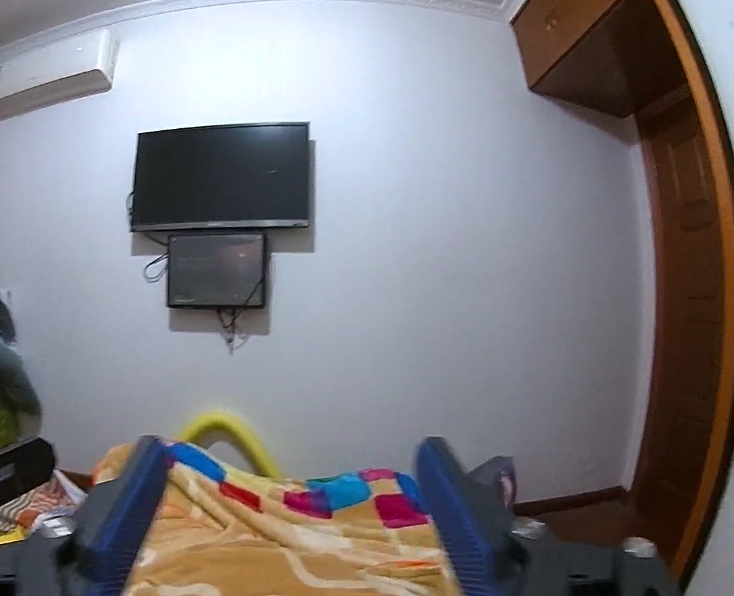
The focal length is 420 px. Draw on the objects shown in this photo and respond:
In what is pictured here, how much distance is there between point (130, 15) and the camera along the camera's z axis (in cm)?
154.3

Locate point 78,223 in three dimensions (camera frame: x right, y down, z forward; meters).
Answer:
(-1.243, -0.364, 1.503)

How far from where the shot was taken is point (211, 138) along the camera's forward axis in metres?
1.522

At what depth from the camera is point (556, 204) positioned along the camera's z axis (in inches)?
70.46

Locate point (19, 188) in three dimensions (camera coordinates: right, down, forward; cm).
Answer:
(-163.7, -59.6, 145.7)

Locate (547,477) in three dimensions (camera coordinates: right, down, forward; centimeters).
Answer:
(92.0, 82.9, 176.8)

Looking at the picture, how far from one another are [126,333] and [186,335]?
10.64 inches

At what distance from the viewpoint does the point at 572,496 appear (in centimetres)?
179.2

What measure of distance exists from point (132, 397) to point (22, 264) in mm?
859

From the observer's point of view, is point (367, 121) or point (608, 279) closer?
point (367, 121)

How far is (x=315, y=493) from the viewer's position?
0.920 metres

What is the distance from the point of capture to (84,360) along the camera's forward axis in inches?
58.55

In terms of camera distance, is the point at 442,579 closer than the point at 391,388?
Yes

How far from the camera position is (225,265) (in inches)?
59.54

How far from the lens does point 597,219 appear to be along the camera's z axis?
1.823 metres

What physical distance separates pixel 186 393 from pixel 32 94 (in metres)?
1.724

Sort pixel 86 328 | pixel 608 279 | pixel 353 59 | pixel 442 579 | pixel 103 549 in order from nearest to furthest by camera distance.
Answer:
pixel 103 549 → pixel 442 579 → pixel 86 328 → pixel 353 59 → pixel 608 279

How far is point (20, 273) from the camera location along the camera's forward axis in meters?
1.448

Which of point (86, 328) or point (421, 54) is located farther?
point (421, 54)

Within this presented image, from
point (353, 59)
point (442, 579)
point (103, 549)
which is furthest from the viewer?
point (353, 59)

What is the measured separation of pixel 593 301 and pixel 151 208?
2001 millimetres

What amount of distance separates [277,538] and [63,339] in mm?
1427

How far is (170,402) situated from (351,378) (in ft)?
2.476
